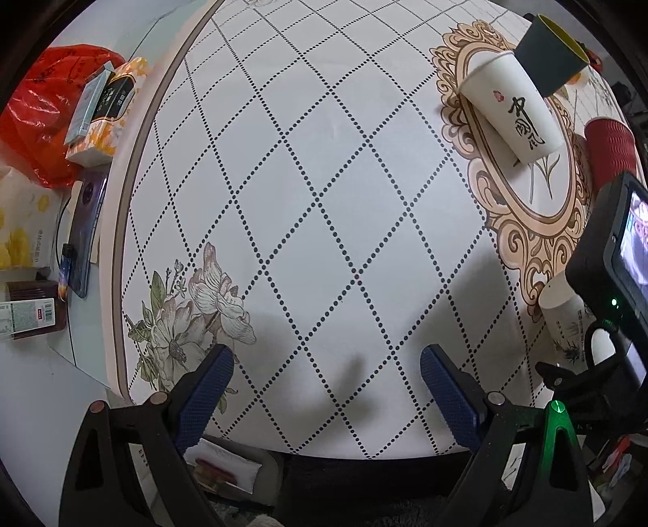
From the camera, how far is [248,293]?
181mm

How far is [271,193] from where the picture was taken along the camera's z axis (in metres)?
0.18

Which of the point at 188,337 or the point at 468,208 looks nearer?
the point at 468,208

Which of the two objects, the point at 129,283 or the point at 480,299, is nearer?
the point at 480,299

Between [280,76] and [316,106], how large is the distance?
0.06m

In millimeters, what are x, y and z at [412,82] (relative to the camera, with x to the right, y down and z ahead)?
(80, -177, 166)

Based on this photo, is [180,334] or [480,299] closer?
[480,299]

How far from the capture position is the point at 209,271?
18.4cm

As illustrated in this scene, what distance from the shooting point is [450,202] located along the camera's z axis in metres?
0.17

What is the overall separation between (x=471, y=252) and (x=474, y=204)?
39mm

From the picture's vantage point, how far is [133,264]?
192mm

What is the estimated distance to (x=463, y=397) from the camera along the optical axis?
0.07 meters

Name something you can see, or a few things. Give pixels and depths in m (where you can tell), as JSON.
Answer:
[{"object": "red bag", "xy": [48, 109]}, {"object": "red ribbed cup", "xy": [610, 152]}, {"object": "dark green cup", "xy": [553, 53]}, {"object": "bare patterned tablecloth", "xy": [324, 182], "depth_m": 0.176}]

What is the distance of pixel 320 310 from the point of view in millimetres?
177

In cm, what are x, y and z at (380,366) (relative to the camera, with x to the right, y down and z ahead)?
(4.1, 6.8, 17.5)

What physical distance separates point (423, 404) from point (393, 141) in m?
0.21

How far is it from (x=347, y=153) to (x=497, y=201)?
130mm

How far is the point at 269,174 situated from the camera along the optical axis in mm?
179
